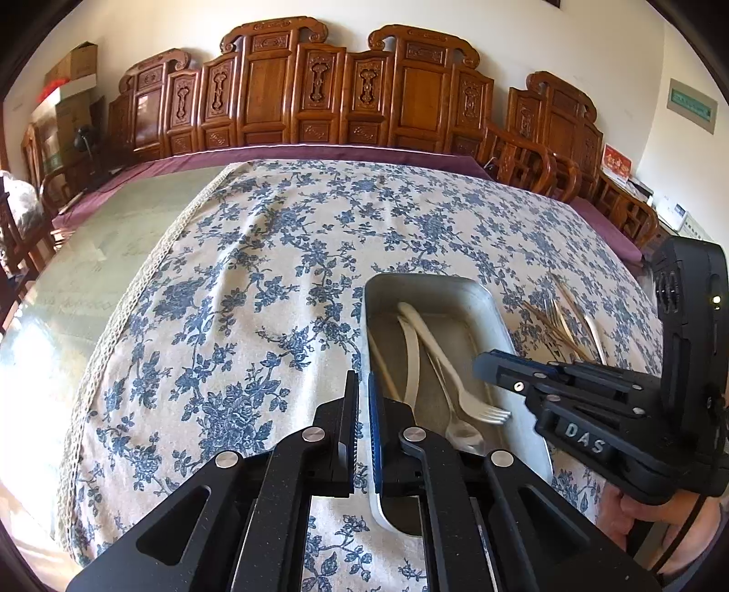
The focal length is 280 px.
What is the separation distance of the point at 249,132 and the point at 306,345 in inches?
49.40

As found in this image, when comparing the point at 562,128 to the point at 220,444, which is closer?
the point at 220,444

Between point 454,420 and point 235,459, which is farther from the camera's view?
point 454,420

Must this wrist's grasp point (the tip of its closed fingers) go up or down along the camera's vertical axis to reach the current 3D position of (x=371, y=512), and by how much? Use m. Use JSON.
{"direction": "down", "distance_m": 0.105}

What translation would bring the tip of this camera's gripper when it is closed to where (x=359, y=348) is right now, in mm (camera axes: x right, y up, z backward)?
(-4, -1, -124)

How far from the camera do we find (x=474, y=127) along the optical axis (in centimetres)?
104.3

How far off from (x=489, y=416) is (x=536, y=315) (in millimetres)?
174

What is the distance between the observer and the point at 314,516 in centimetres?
15.4

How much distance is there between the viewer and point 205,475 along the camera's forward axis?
56 mm

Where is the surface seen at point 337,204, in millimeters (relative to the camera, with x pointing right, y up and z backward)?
(-44, 175, -440)

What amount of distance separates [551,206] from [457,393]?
68.2 cm

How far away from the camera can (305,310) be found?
0.920 feet

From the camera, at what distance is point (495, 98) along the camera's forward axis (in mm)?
977

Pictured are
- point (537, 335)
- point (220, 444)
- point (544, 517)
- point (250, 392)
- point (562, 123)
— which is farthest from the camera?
point (562, 123)

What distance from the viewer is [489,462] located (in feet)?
0.213

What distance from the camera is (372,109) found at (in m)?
1.008

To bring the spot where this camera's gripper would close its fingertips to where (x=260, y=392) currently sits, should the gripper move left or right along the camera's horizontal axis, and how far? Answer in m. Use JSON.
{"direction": "left", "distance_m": 0.087}

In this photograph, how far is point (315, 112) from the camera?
100.7 cm

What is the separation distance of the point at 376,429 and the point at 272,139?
1.345 meters

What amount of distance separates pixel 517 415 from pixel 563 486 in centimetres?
9.8

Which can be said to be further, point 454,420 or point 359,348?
point 359,348

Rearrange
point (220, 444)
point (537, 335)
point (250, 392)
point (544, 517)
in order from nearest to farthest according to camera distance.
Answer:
1. point (544, 517)
2. point (220, 444)
3. point (250, 392)
4. point (537, 335)

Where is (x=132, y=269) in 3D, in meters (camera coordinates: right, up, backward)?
(-0.335, 0.058, -0.300)

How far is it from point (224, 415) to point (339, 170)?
21.00 inches

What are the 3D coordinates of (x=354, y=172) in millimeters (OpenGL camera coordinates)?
(-20, 292, -546)

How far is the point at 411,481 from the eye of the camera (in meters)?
0.065

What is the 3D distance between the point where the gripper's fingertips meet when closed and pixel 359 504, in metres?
0.107
